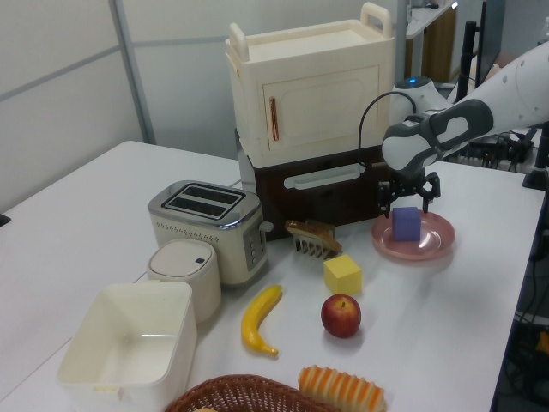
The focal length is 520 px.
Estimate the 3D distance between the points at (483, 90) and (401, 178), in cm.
36.4
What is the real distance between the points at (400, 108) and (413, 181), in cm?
18.5
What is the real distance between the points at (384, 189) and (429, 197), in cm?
11.1
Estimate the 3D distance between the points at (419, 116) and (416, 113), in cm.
4.4
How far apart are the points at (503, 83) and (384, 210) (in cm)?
49.9
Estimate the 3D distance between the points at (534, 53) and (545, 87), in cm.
5.7
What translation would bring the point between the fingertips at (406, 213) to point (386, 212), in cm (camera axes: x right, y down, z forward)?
-5.1, -0.2, -1.4
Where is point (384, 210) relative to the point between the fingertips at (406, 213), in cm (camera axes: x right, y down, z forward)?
-5.6, -0.6, -1.8
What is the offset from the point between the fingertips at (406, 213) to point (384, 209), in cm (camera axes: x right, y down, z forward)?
-5.6, -0.8, -2.0
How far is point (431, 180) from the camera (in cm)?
120.2
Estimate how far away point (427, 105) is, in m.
1.018
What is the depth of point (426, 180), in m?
1.201
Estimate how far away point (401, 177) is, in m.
1.160
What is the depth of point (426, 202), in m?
1.233
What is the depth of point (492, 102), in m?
0.808
